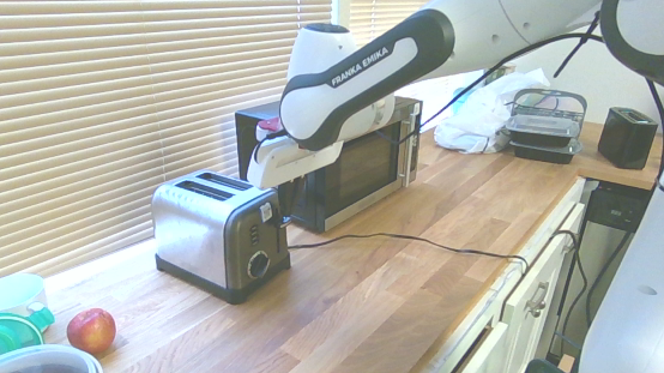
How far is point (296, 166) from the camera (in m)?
0.816
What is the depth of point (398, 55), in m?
0.525
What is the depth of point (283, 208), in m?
0.891
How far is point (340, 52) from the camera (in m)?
0.679
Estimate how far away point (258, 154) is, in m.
0.746
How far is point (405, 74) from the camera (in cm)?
52.8
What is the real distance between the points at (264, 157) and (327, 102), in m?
0.188
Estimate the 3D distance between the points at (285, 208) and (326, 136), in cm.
28.8
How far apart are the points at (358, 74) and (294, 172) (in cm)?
28.9
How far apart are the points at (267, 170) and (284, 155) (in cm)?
3.8
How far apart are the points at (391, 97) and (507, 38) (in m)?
0.212
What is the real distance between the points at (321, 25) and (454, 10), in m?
0.250
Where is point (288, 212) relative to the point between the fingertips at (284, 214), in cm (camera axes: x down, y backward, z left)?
-0.2, 1.5, -0.8
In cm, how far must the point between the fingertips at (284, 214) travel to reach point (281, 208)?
1.9
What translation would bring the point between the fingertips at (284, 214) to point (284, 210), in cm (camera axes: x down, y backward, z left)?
-0.6, 1.9, -0.1
